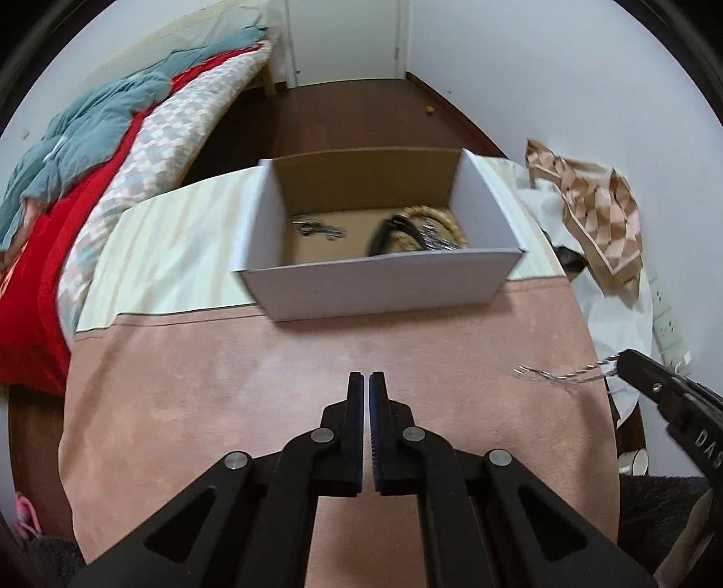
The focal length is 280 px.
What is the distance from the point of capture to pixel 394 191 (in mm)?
246

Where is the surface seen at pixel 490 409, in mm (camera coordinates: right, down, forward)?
(91, 74, 175)

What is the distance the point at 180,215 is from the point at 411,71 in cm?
225.5

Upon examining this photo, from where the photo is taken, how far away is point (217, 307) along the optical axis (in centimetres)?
21.6

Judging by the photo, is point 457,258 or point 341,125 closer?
point 457,258

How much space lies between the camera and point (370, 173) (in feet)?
0.742

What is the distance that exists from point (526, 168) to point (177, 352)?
37.26 inches

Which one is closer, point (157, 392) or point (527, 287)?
point (157, 392)

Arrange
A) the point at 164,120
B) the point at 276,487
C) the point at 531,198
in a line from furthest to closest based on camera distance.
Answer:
the point at 531,198
the point at 164,120
the point at 276,487

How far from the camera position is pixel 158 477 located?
0.471 ft

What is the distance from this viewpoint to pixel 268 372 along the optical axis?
0.190m

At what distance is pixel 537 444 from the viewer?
16.0 centimetres

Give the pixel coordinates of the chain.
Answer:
(556, 377)

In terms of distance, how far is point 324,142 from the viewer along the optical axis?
1.124 meters

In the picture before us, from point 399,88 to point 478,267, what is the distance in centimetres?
208.2

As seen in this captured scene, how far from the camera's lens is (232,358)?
195 millimetres

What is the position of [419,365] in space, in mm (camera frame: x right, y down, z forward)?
(39, 42, 193)

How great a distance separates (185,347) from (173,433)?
75 mm
